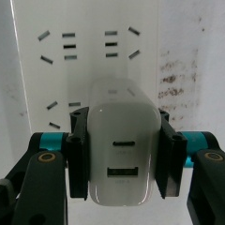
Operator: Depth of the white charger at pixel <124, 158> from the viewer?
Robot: Roughly 3.4 in.
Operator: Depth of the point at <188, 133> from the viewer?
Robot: Roughly 3.6 in.
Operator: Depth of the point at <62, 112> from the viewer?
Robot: Roughly 5.1 in.
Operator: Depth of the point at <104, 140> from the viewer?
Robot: Roughly 3.3 in.
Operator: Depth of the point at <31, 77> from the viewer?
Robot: Roughly 4.7 in.
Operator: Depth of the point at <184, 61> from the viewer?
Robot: Roughly 6.5 in.
